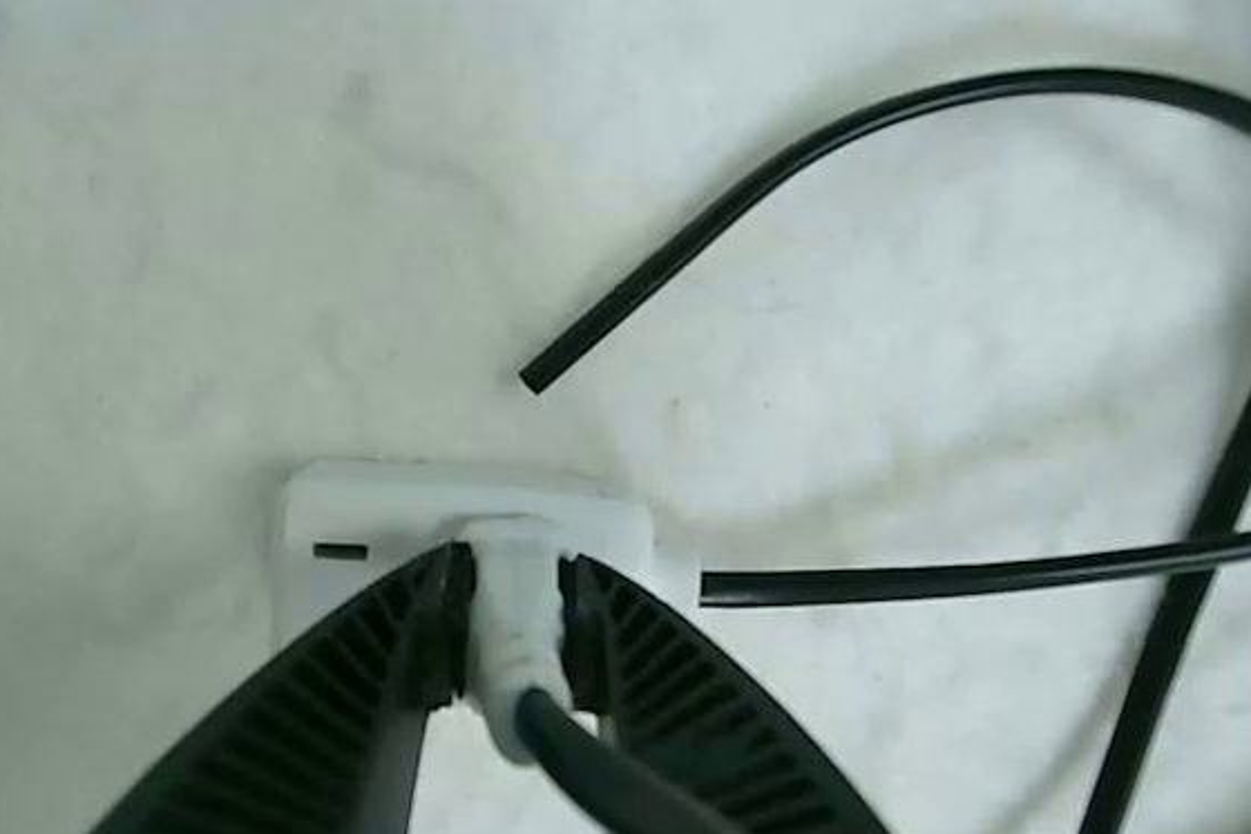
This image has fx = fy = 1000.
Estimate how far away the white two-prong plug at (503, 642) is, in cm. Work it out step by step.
Real span ≈ 1.2 cm
Endpoints: (467, 645), (560, 639)
Span in pixels = sqrt((560 - 467)^2 + (645 - 639)^2) = 93 px
Depth = focal length * real span / span in pixels = 1000 * 1.2 / 93 = 12.9 cm
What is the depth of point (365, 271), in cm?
15.0
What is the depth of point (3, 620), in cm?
16.5
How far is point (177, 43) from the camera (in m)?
0.14
